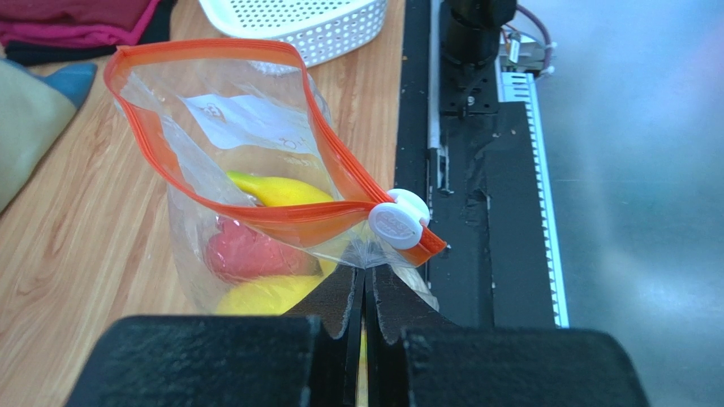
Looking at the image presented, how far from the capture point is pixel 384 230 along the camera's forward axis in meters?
0.11

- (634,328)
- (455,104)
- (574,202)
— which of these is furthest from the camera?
(455,104)

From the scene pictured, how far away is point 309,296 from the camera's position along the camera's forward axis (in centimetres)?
9.0

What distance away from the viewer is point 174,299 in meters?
0.36

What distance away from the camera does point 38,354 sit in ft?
1.13

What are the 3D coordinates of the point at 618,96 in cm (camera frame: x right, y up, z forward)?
(30.8, 13.5, 44.5)

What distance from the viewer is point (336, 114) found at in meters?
0.45

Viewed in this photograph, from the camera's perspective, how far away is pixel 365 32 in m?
0.47

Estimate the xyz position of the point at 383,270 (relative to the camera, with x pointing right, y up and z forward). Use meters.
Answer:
(0.005, -0.019, 0.111)

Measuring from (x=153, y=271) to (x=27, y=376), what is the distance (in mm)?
135

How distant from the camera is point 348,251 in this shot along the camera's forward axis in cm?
11.7

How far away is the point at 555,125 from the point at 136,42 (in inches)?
21.86

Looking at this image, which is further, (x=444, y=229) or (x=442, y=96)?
(x=442, y=96)

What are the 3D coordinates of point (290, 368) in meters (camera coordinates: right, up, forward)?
(-0.006, -0.013, 0.031)

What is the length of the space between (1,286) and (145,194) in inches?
6.39

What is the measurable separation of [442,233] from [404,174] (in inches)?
3.30

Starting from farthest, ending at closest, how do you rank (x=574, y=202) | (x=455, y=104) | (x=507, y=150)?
1. (x=455, y=104)
2. (x=507, y=150)
3. (x=574, y=202)

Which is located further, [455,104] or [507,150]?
[455,104]

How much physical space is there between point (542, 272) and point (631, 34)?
37.5 cm

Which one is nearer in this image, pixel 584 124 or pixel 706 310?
pixel 706 310

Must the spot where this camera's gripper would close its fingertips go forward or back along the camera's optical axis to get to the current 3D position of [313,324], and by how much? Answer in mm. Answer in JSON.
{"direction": "back", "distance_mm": 115}

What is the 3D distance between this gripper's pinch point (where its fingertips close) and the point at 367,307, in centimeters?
6.1

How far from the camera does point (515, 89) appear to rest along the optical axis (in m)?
0.46

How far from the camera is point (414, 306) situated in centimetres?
8.4

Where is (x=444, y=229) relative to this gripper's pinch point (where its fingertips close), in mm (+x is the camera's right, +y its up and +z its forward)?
(81, -4, 232)

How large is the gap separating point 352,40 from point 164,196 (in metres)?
0.29

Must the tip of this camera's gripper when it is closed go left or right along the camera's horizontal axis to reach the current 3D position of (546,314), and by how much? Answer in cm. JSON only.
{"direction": "right", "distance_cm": 16.6}
